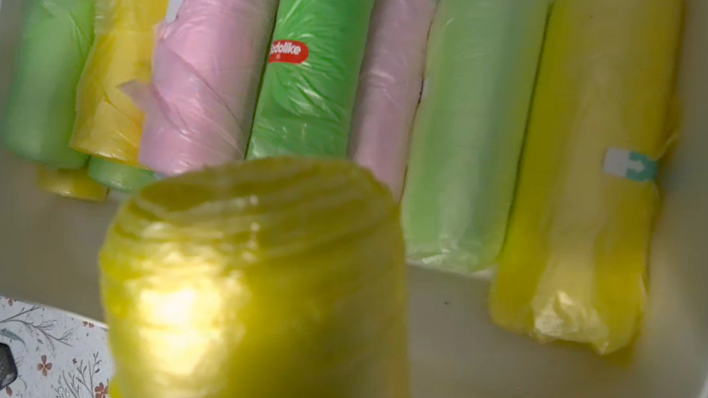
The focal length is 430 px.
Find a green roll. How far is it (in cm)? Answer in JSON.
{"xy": [305, 103], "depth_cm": 18.0}
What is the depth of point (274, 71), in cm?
18.5
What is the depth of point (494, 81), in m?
0.187
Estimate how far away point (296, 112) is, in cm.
18.0
